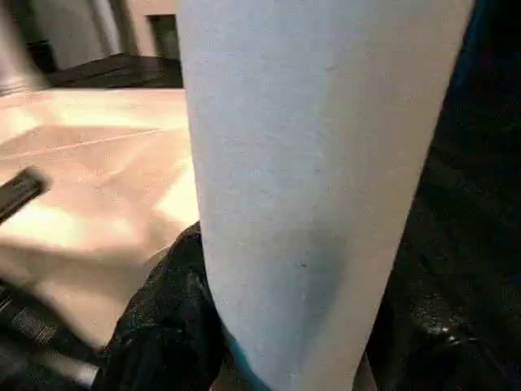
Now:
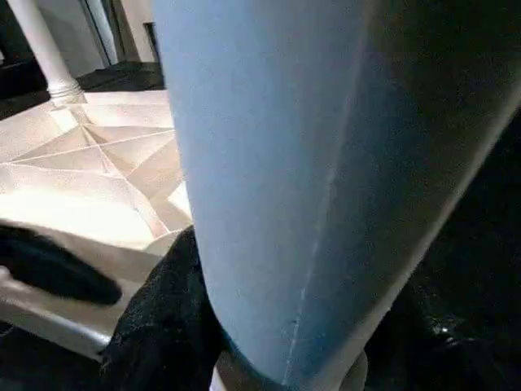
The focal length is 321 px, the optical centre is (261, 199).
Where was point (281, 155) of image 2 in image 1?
out of view
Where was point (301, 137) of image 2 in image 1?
out of view
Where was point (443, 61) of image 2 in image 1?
out of view
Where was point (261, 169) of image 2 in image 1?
out of view
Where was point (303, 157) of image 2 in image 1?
out of view
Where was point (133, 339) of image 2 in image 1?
on the gripper
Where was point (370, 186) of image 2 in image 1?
out of view
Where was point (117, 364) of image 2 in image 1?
on the gripper
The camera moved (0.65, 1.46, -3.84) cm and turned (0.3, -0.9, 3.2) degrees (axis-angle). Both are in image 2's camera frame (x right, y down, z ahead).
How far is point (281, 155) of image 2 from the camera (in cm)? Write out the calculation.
Same point in image 1: out of view, so can't triangulate
Estimated depth ≈ 4.3 cm
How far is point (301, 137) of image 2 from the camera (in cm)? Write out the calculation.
Same point in image 1: out of view, so can't triangulate
Estimated depth ≈ 4.0 cm
